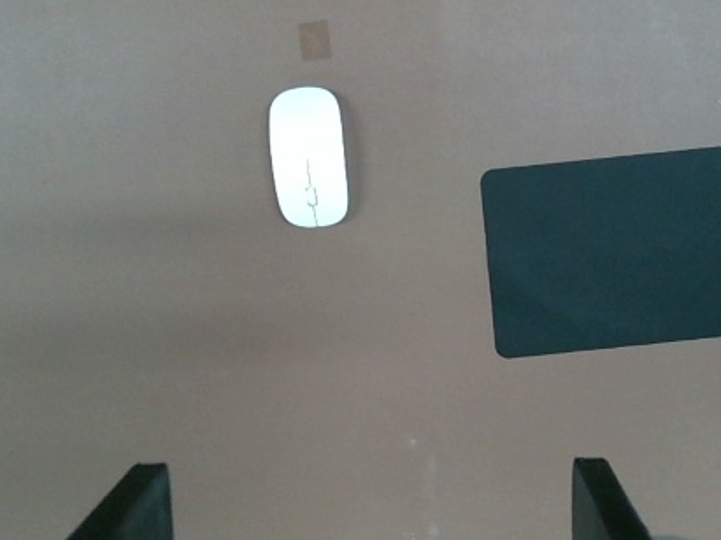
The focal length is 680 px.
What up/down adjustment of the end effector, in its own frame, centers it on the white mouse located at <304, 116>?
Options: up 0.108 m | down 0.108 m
up 0.108 m
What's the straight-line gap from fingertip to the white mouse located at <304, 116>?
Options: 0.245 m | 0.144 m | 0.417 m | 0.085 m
0.417 m
